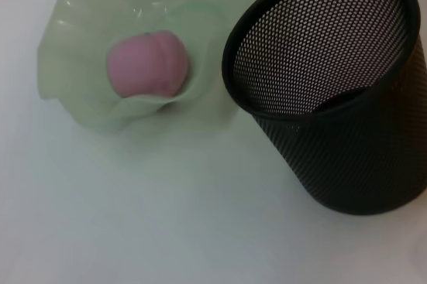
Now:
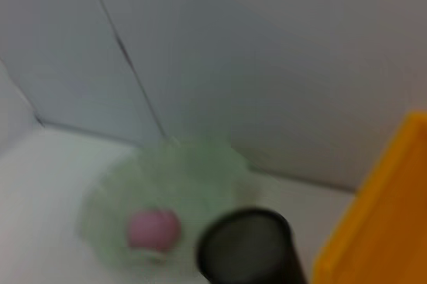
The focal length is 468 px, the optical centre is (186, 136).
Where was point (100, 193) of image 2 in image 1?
[62, 30]
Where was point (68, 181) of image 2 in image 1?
[26, 31]
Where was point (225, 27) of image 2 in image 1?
out of view
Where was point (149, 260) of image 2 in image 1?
[153, 109]
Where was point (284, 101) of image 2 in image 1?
out of view
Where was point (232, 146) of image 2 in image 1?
out of view
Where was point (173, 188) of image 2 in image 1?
[167, 3]
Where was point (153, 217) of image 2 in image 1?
[144, 45]
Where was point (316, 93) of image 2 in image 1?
out of view
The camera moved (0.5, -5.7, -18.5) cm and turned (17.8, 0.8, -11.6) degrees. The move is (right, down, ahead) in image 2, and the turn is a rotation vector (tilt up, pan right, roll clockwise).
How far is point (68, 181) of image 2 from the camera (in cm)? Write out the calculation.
Same point in image 1: (26, 31)
Lens distortion: small
With the camera's turn undone = (26, 31) rotated by (-17.8, -0.8, 11.6) degrees = (33, 147)
Disparity in x = 33 - 68 = -35 px
Pixels from centre = 33 - 186 = -153 px
Depth = (focal length * move right - pixels from centre * move ahead) / disparity = (468 * 0.5 - (-153) * (-18.5)) / (-35) = (234 - 2830.5) / (-35) = -2596.5 / (-35) = 74.2 cm
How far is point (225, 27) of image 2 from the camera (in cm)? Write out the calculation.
Same point in image 1: out of view, so can't triangulate
Depth ~ 48.4 cm
